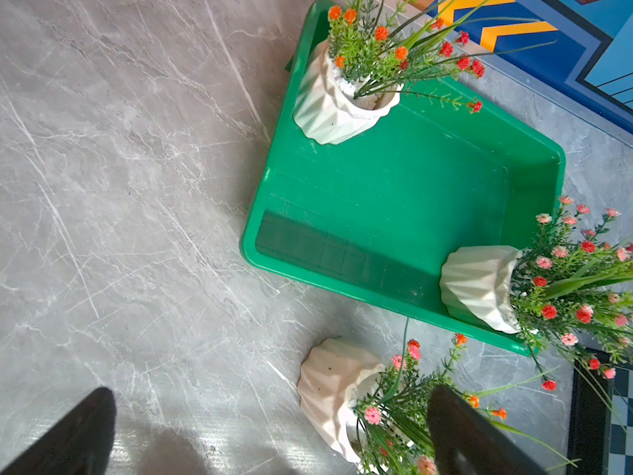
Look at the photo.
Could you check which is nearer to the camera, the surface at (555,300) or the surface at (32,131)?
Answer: the surface at (32,131)
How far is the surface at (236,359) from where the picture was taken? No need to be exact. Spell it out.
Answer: three hundred nineteen millimetres
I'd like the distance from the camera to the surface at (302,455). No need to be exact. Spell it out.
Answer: three hundred forty-nine millimetres
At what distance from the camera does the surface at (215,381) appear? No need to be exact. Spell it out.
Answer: three hundred ten millimetres
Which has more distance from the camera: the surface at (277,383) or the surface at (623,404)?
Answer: the surface at (623,404)
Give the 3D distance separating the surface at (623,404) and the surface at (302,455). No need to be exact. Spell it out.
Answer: four hundred seventy-seven millimetres
